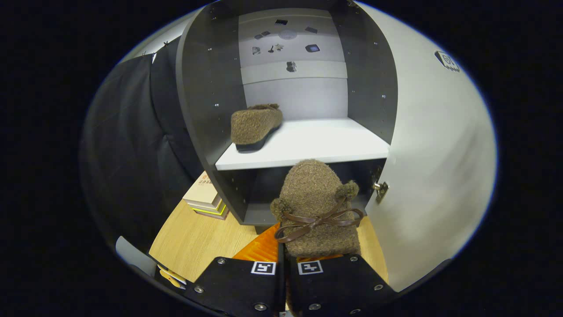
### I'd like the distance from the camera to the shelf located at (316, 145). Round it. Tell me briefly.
11 in or so.

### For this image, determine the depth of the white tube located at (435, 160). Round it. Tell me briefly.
I don't see a white tube.

